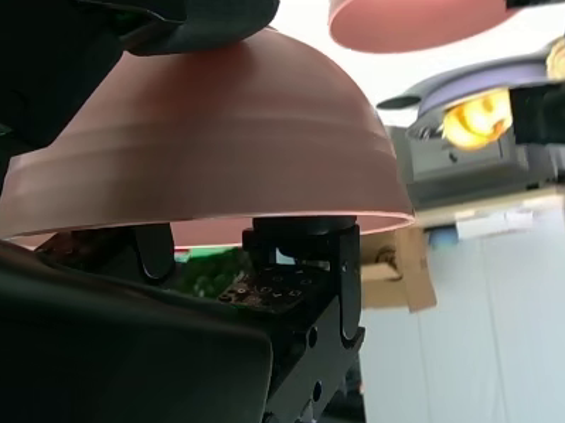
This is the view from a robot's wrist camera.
**Which is at less depth: the held bowl seen at (x=213, y=156) or the spot at (x=6, y=43)?**
the spot at (x=6, y=43)

**What's the range from the camera to the spot at (x=407, y=323)?**
2.21 m

**What depth would a depth sensor at the camera report for the spot at (x=535, y=170)?**
1.62 m

**depth from camera for the spot at (x=408, y=265)**
1.93 m

**What depth does the camera see the spot at (x=465, y=334) at?**
2.04 m

**how far is it the spot at (x=408, y=265) to the held bowl seen at (x=213, y=156)**
1.89 m

**For the spot at (x=509, y=358) and the spot at (x=34, y=197), whose distance to the camera is larger?**
the spot at (x=509, y=358)

